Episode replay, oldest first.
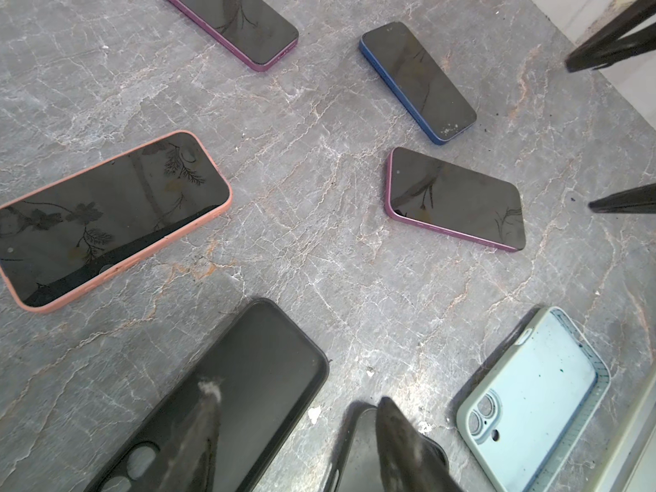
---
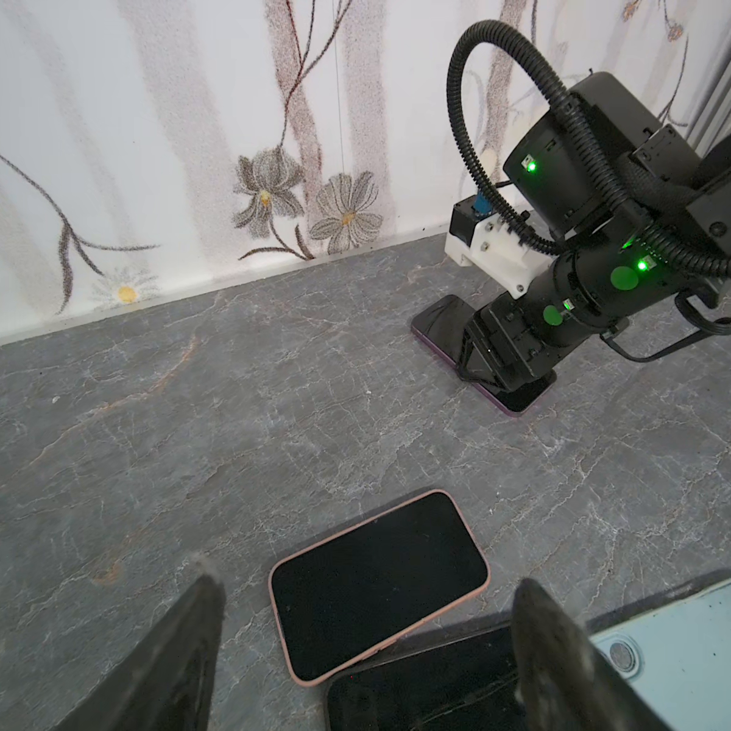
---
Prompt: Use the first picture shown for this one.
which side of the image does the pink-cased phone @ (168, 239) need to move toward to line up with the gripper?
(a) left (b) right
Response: b

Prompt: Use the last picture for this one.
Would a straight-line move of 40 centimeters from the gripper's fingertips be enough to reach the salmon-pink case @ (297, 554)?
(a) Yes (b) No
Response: a

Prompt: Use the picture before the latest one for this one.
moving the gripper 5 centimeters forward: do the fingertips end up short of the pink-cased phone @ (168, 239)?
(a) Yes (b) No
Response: a

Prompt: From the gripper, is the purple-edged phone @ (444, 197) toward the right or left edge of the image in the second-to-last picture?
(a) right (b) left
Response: a

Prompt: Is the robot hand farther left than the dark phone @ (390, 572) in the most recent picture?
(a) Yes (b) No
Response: a

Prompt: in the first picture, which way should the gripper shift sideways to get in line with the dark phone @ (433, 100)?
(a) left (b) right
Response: b

